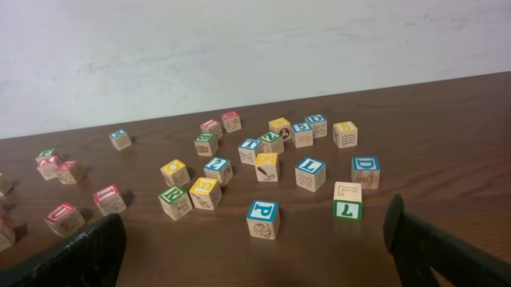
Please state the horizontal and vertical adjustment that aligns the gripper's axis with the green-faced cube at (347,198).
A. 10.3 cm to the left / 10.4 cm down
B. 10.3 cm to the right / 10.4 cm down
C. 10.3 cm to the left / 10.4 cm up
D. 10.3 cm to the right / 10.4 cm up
B
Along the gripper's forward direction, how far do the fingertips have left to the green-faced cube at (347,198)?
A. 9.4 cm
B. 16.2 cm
B
